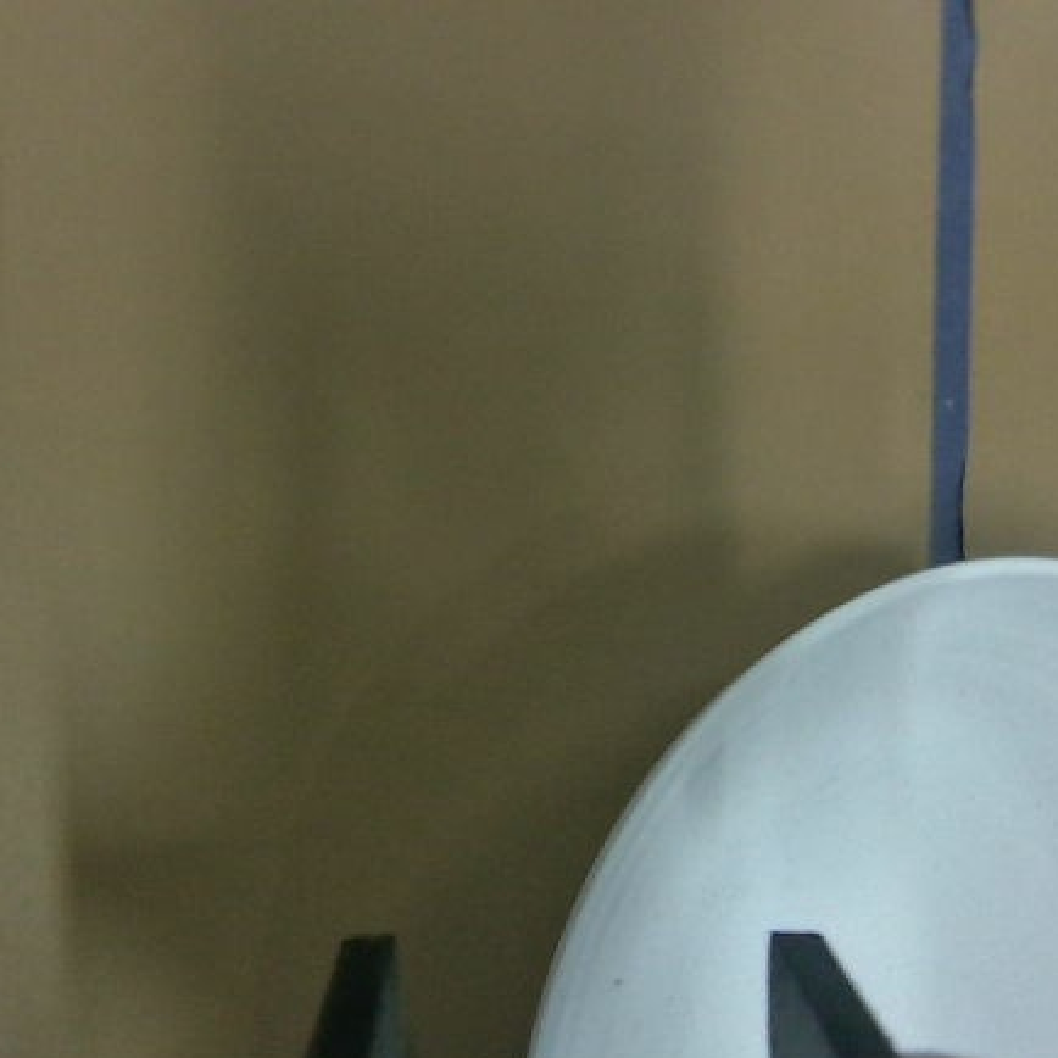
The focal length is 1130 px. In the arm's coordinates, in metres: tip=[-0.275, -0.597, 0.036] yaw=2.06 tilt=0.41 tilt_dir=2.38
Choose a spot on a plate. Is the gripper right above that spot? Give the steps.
Plate: pixel (988, 778)
Going straight down, the gripper lands at: (479, 923)
Error right in the picture ≈ 0.114 m
Error up in the picture ≈ 0.016 m
Picture right, in the arm's axes = (cos(yaw), sin(yaw)) = (cos(2.06), sin(2.06)) = (-0.470, 0.883)
Picture up, in the arm's axes = (-sin(yaw), cos(yaw)) = (-0.883, -0.470)
Move = error right × picture right + error up × picture up = 0.114 × (-0.470, 0.883) + 0.016 × (-0.883, -0.470) = (-0.068, 0.093) m
Target = tip + move = (-0.275, -0.597) + (-0.068, 0.093) = (-0.343, -0.504) m
Length of the move = √((-0.068)² + 0.093²) = 0.115 m
Lined up (within 0.02 m)? 0.115 ≥ 0.02, so no
